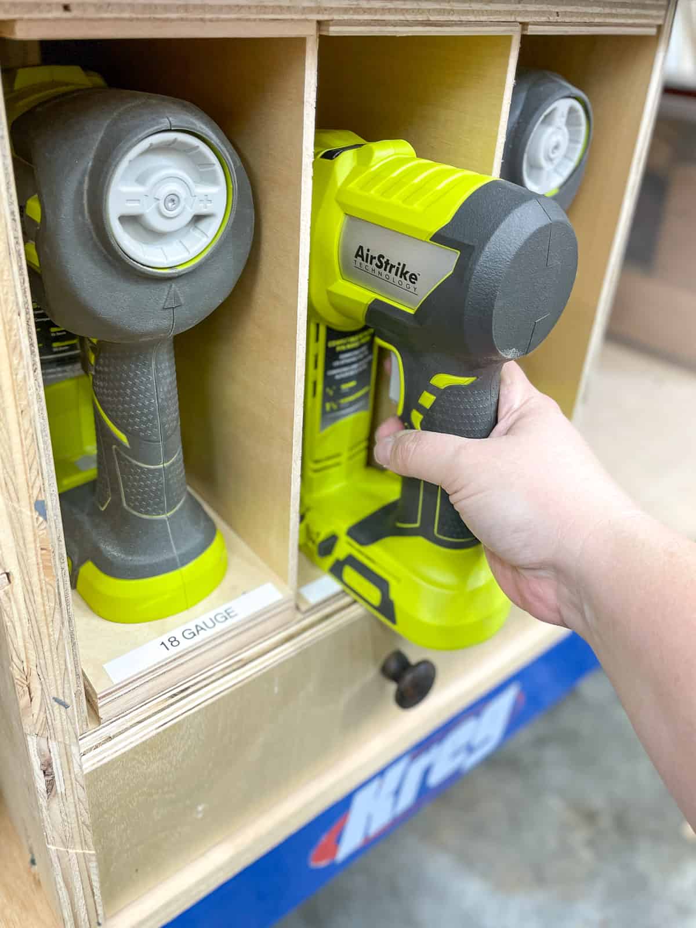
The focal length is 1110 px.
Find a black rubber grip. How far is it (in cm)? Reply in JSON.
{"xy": [138, 428], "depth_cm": 59.4}
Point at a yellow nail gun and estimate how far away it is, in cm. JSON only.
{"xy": [445, 350], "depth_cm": 57.3}
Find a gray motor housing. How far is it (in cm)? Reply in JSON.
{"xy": [83, 225], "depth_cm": 50.3}
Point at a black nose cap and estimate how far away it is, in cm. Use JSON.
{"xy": [508, 269], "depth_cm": 52.6}
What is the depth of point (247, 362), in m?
0.634
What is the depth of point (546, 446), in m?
0.587
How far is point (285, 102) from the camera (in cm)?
53.3
